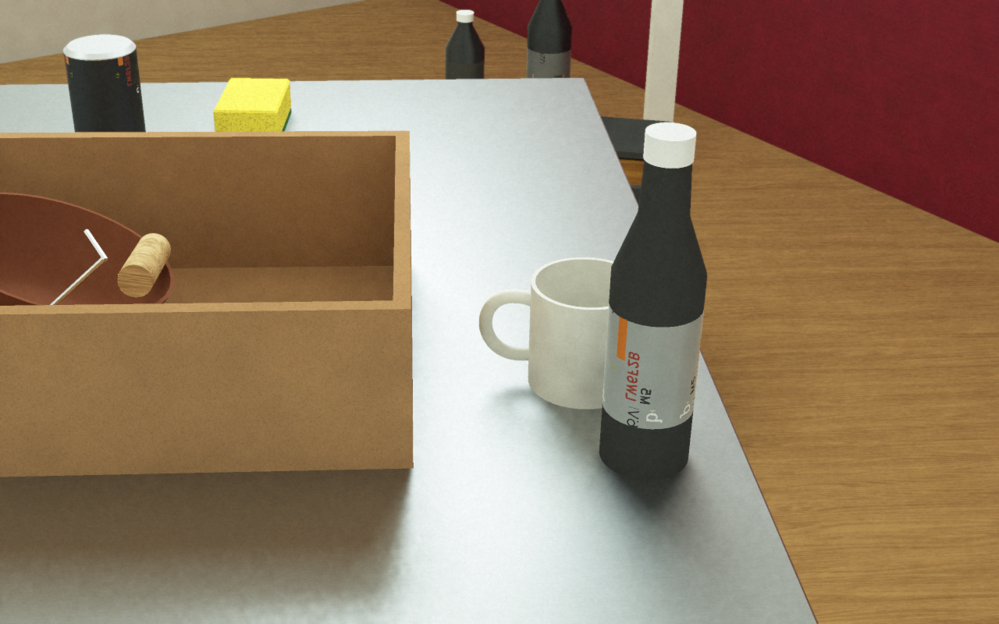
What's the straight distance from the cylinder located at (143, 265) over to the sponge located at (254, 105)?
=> 47.7 cm
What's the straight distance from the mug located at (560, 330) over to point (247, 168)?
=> 31.9 cm
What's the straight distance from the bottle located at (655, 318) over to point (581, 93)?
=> 75.0 cm
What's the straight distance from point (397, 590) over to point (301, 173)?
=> 42.7 cm
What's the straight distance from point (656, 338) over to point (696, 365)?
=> 4.5 cm
